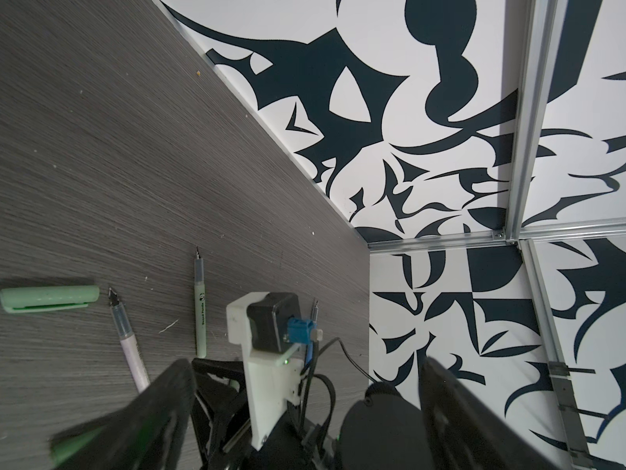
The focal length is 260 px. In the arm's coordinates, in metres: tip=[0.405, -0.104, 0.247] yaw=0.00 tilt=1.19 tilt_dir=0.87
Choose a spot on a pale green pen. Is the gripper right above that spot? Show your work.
Pale green pen: pixel (200, 292)
Where the gripper would land: (51, 346)
Gap right in the image ≈ 0.123 m
Gap up in the image ≈ 0.047 m
Image right, in the arm's axes = (cos(yaw), sin(yaw)) = (cos(0.00), sin(0.00)) = (1.000, 0.000)
Image up, in the arm's axes = (-sin(yaw), cos(yaw)) = (0.000, 1.000)
Move = gap right · image right + gap up · image up = 0.123 · (1.000, 0.000) + 0.047 · (0.000, 1.000) = (0.123, 0.047) m
New position = tip + move = (0.405, -0.104) + (0.123, 0.047) = (0.528, -0.057) m
Length of the move = √(0.123² + 0.047²) = 0.132 m
Lined up (within 0.02 m)? 0.132 ≥ 0.02, so no
